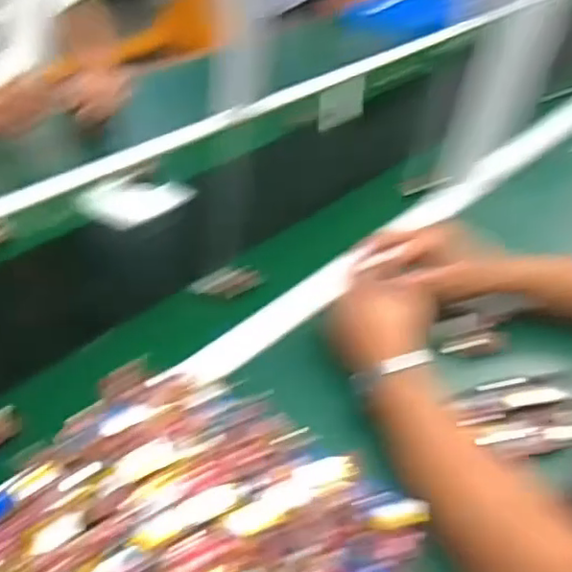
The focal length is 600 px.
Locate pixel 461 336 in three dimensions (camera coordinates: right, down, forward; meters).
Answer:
(0.177, 0.060, 0.679)

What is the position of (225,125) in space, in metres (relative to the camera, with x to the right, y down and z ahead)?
(-0.116, -0.264, 1.125)

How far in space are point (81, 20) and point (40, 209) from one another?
51.6 centimetres

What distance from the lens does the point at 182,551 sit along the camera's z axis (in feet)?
1.110

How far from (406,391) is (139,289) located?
0.621 m

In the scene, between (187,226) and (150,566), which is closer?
(150,566)

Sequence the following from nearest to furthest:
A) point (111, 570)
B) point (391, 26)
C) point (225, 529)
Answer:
point (111, 570) < point (225, 529) < point (391, 26)

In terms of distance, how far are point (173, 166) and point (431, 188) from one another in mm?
413

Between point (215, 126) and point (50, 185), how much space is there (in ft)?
1.030

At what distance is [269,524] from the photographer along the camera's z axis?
37.6 centimetres

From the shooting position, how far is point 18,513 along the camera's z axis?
0.361 metres

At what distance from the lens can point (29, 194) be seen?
0.914m

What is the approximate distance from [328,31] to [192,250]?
114.2cm

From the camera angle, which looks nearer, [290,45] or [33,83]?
[33,83]

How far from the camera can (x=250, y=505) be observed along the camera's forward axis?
0.382 meters

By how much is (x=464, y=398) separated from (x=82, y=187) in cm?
67.8

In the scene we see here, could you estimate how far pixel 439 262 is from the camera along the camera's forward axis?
674 millimetres

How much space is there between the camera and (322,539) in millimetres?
390

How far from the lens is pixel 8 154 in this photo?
1.121 meters

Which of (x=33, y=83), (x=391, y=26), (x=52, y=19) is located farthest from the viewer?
(x=391, y=26)

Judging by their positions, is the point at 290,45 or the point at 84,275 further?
the point at 290,45

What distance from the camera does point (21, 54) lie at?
1.176 m

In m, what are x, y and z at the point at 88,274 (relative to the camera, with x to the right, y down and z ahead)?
(-0.327, -0.020, 0.979)
